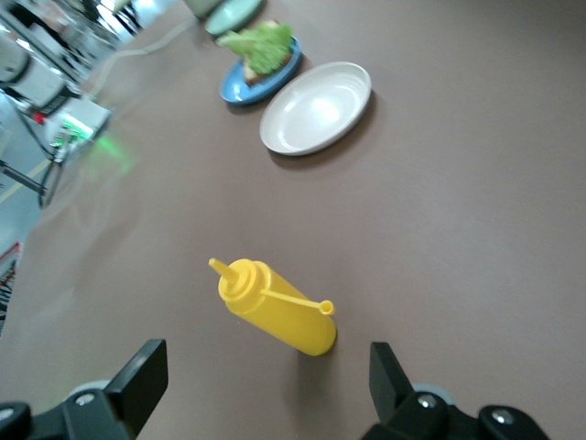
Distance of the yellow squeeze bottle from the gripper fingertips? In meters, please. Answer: 0.116
